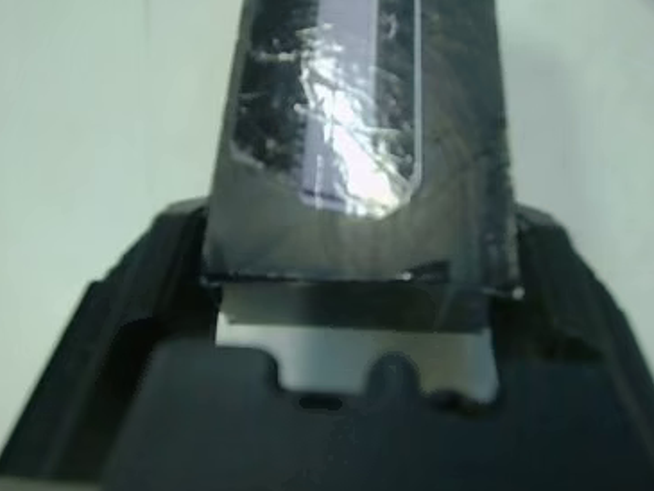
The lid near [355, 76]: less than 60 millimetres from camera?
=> No.
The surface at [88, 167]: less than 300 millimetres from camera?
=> Yes.
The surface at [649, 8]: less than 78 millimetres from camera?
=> No.
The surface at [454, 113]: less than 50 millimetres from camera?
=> No.
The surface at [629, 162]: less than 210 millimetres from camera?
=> Yes.
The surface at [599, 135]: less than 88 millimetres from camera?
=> No.
